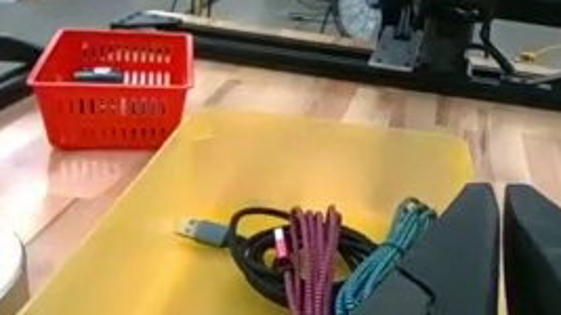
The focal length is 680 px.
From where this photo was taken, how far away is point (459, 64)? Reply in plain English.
The camera is separated from point (459, 64) by 74.5 cm.

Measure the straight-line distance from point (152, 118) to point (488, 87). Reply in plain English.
The distance separating point (152, 118) and point (488, 87) is roughly 37.2 cm.

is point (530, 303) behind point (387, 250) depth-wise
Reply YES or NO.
NO

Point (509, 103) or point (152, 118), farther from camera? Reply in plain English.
Of the pair point (509, 103) and point (152, 118), the one farther out is point (509, 103).

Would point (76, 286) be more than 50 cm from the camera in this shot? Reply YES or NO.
NO

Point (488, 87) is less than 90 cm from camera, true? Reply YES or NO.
YES

